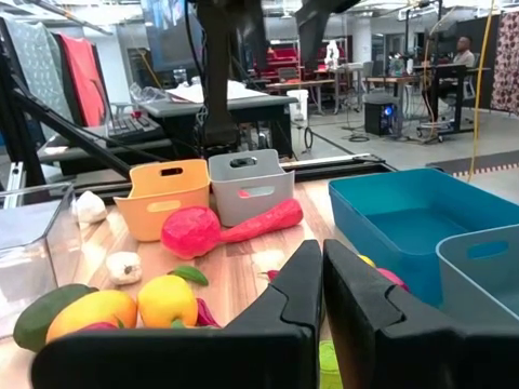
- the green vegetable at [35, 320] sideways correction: 237mm to the left.
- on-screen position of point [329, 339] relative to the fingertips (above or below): Below.
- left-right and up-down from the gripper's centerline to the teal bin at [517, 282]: 223mm to the right / 152mm down.
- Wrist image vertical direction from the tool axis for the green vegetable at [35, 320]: Down.
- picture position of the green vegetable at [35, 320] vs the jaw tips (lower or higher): Lower.
